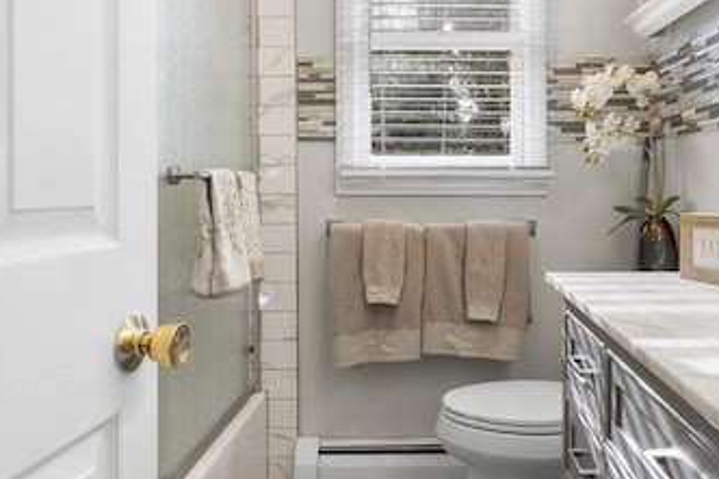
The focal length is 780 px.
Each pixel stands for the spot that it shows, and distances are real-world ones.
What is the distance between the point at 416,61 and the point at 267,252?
0.82 meters

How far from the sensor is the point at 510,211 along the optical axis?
103 inches

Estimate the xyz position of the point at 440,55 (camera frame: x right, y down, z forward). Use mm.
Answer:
(278, -626, 2623)

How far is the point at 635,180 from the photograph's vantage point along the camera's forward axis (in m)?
2.58

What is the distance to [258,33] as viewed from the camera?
263 cm

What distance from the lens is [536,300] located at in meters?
2.65

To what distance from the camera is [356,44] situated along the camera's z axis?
2625mm

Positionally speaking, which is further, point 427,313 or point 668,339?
point 427,313

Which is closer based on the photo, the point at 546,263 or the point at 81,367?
the point at 81,367

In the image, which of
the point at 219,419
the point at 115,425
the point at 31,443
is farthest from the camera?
the point at 219,419

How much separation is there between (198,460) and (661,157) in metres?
1.68

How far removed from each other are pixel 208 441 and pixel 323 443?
61cm

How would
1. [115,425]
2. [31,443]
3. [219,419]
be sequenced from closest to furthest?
[31,443], [115,425], [219,419]

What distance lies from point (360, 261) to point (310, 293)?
239 mm

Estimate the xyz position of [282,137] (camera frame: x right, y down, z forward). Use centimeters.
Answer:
(-25, -34, 265)

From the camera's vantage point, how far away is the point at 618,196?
8.49 feet

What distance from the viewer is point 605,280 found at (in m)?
1.53

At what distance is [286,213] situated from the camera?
8.76ft

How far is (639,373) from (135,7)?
76 cm

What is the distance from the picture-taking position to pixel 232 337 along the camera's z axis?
2441 mm

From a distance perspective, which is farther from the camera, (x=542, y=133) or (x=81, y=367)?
(x=542, y=133)

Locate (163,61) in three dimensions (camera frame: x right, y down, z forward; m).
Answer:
(-0.43, -0.40, 1.79)

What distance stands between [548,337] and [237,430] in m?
1.07
